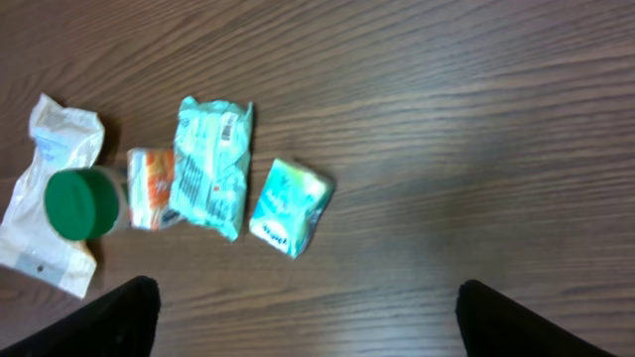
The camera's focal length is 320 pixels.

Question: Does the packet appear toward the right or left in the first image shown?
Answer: left

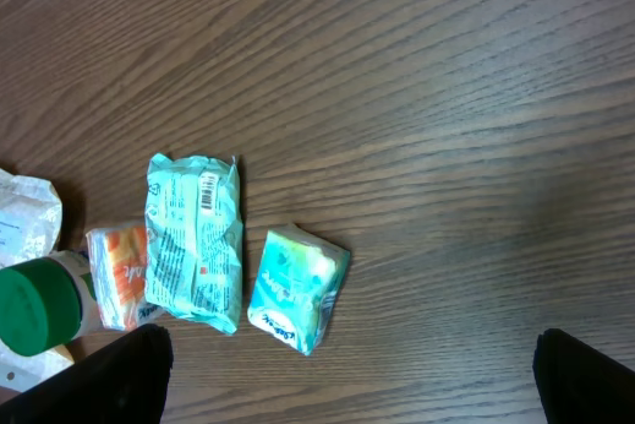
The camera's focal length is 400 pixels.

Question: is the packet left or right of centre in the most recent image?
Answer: left

